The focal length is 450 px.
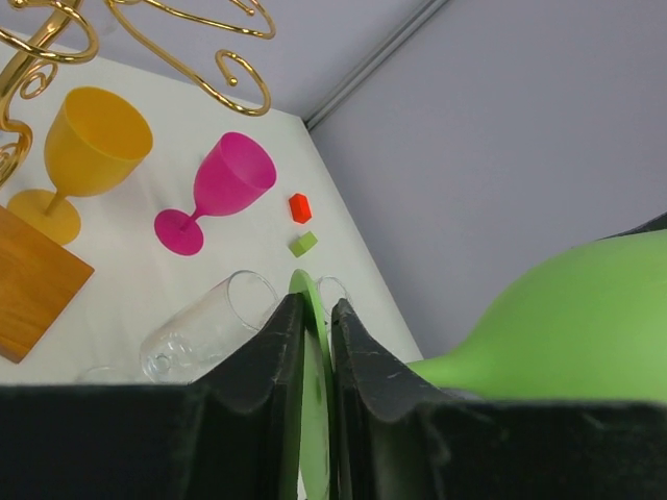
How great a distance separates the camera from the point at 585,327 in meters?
0.142

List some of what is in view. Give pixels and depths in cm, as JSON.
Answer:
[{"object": "bowl", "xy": [617, 333], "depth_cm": 13.9}]

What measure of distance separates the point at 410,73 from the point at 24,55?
2.783 feet

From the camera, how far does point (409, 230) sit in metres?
0.999

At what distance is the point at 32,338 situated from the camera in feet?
1.309

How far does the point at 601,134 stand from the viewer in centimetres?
78.0

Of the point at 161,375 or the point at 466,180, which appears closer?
the point at 161,375

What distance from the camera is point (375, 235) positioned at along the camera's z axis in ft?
3.441

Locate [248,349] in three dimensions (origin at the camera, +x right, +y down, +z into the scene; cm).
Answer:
(-1.8, 2.1, 9.7)

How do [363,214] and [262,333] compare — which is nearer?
[262,333]

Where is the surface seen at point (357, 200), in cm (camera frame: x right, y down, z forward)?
(5.6, -11.7, 107.2)

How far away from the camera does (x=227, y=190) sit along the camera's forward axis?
1.697 feet

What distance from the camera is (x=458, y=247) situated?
938 mm

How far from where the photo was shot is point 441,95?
3.088ft

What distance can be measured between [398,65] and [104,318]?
80.4cm

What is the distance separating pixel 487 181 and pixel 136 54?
0.676 m

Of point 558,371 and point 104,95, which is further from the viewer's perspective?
point 104,95

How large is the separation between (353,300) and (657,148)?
55.7cm
